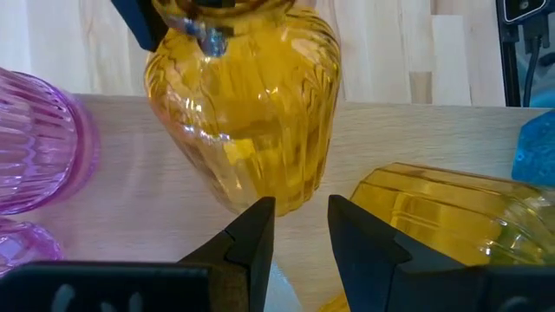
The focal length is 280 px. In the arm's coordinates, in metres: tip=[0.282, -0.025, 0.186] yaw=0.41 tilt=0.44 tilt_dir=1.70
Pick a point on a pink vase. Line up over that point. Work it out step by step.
Pink vase: at (48, 135)
Going straight down, the gripper lands at: (285, 197)
Error right in the picture ≈ -0.100 m
Error up in the picture ≈ 0.029 m
Picture right, in the arm's axes = (cos(yaw), sin(yaw)) = (cos(0.41), sin(0.41)) = (0.917, 0.399)
Picture up, in the arm's axes = (-sin(yaw), cos(yaw)) = (-0.399, 0.917)
Move = error right · picture right + error up · picture up = -0.100 · (0.917, 0.399) + 0.029 · (-0.399, 0.917) = (-0.103, -0.013) m
Goal = tip + move = (0.282, -0.025) + (-0.103, -0.013) = (0.179, -0.038) m
Distance to move = √((-0.103)² + (-0.013)²) = 0.104 m
Lined up already (within 0.02 m)? 0.104 ≥ 0.02, so no
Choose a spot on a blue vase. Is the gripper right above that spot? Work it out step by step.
Blue vase: at (534, 157)
Going straight down, the gripper lands at: (285, 197)
Error right in the picture ≈ 0.154 m
Error up in the picture ≈ 0.024 m
Picture right, in the arm's axes = (cos(yaw), sin(yaw)) = (cos(0.41), sin(0.41)) = (0.917, 0.399)
Picture up, in the arm's axes = (-sin(yaw), cos(yaw)) = (-0.399, 0.917)
Move = error right · picture right + error up · picture up = 0.154 · (0.917, 0.399) + 0.024 · (-0.399, 0.917) = (0.132, 0.083) m
Goal = tip + move = (0.282, -0.025) + (0.132, 0.083) = (0.414, 0.058) m
Distance to move = √(0.132² + 0.083²) = 0.156 m
Lined up (within 0.02 m)? 0.156 ≥ 0.02, so no
